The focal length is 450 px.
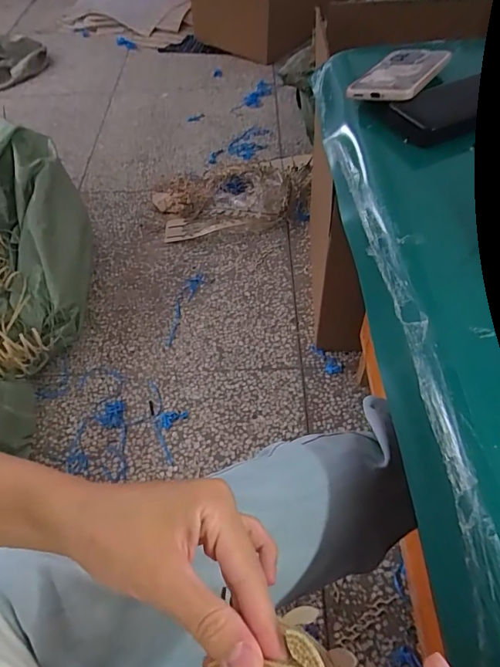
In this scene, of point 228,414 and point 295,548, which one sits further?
point 228,414

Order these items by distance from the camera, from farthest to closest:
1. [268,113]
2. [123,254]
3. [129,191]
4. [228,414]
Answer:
[268,113]
[129,191]
[123,254]
[228,414]

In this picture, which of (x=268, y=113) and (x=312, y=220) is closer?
(x=312, y=220)

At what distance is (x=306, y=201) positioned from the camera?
1650mm

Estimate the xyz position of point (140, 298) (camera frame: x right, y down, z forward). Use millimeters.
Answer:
(-348, -111, 1428)

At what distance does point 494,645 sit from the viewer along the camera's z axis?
0.236m

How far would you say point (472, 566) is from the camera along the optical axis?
25.7 centimetres

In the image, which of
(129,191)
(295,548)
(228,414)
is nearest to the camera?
(295,548)

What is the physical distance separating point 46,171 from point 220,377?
0.783 m

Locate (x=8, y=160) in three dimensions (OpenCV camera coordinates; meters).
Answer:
(-0.700, -0.503, 1.310)

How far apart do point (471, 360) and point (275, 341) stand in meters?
0.985

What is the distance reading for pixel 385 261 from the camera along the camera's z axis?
405 mm

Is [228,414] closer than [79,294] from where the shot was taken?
Yes

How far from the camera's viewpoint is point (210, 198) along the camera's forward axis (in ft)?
5.450

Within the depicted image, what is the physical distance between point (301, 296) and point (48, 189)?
794 mm

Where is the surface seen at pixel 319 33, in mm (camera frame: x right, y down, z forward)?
(185, -795, 1196)

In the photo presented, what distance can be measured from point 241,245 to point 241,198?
201 mm

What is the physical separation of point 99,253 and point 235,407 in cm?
77.5

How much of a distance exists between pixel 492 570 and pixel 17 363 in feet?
3.773

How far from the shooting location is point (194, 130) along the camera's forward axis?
6.822ft

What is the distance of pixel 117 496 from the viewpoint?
0.733 ft

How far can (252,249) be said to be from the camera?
1.545m

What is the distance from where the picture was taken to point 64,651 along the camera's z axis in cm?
35.1
